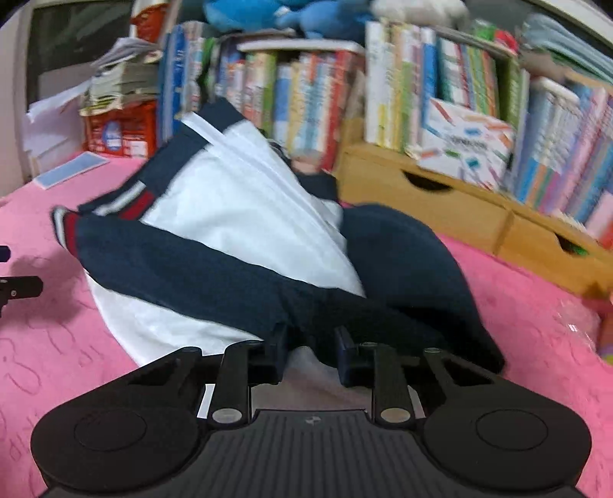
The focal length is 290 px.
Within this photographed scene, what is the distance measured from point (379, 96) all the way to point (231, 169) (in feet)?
0.957

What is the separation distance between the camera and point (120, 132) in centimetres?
48.5

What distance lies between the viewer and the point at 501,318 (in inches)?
9.68

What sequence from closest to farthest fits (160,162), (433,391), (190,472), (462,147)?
(190,472) → (433,391) → (160,162) → (462,147)

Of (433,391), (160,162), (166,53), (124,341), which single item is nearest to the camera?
(433,391)

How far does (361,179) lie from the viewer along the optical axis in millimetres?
379

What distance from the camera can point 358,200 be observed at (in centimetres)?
39.4

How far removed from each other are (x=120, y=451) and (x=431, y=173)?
38.6cm

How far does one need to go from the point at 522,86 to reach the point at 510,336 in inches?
13.03

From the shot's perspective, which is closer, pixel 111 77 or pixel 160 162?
pixel 160 162

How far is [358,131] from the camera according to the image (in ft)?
1.293

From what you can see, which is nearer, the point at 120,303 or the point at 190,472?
the point at 190,472

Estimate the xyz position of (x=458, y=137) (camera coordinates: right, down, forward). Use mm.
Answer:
(180, -157, 298)

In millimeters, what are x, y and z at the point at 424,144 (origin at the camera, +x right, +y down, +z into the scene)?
(141, -150, 319)

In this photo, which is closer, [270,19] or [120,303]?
[120,303]

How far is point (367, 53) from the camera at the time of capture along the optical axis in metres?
0.340

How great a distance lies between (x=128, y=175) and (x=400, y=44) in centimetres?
51.1

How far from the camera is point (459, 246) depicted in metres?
0.345

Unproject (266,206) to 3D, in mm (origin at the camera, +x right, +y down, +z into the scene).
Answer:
(-31, -41, 196)

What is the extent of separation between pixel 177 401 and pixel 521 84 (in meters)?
0.472

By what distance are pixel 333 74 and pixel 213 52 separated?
0.713 feet

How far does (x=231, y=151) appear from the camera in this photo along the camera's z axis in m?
0.212

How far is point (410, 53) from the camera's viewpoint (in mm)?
316
